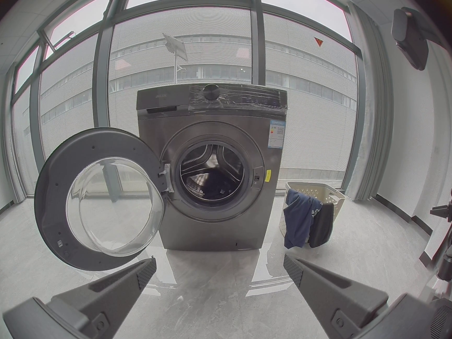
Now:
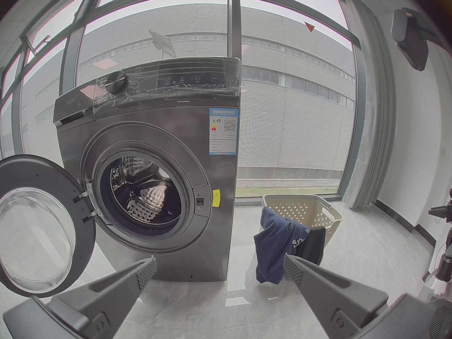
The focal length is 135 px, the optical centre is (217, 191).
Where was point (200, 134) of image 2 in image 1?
[264, 134]
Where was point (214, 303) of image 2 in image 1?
[254, 266]
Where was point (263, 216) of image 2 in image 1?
[288, 195]
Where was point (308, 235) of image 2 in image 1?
[322, 208]
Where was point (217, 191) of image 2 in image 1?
[269, 171]
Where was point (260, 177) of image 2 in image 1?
hidden
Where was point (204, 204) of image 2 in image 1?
[259, 180]
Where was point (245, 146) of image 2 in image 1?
hidden
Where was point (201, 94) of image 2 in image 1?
[266, 110]
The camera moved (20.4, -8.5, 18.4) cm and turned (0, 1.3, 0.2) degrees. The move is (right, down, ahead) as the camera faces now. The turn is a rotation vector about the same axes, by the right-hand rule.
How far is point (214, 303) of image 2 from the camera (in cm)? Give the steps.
Match in image 1: (254, 266)
Lens distortion: too large to triangulate
Depth by eye ≈ 48.7 cm
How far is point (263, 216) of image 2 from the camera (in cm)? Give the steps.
Match in image 1: (288, 195)
Lens distortion: too large to triangulate
Depth by eye ≈ 57.7 cm
